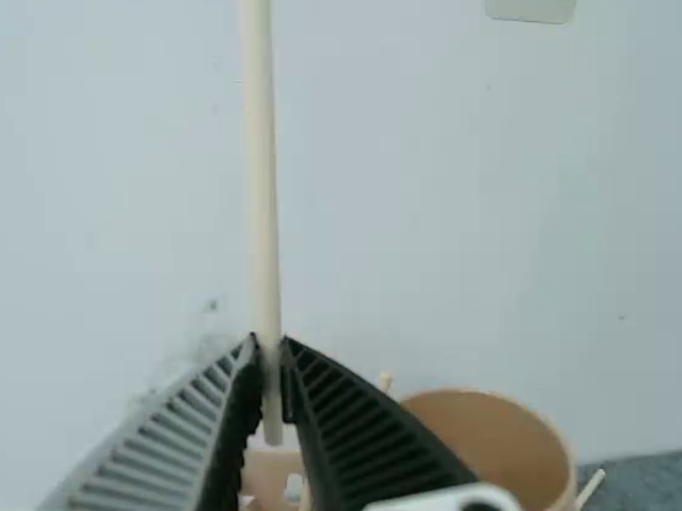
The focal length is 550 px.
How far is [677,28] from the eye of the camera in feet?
1.23

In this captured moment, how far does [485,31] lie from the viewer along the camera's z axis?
1.167ft

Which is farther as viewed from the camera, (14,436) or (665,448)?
(665,448)

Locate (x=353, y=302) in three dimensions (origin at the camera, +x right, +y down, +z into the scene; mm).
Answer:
(9, 34, 398)

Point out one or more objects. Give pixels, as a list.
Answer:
- single wooden chopstick (257, 142)

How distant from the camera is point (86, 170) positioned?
1.117ft

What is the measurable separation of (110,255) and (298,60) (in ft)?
0.57

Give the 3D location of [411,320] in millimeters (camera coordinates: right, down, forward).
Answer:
(52, 48, 410)

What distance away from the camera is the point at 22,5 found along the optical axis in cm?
30.3

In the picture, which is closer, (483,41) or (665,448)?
(483,41)

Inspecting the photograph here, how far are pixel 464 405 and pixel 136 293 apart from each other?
23.0cm

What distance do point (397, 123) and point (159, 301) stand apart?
19.8 centimetres

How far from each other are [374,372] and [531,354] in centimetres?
12.2

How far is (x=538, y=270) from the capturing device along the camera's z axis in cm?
41.1

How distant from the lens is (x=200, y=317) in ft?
1.25

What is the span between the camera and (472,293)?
40.9 centimetres

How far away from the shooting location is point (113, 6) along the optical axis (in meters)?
0.32
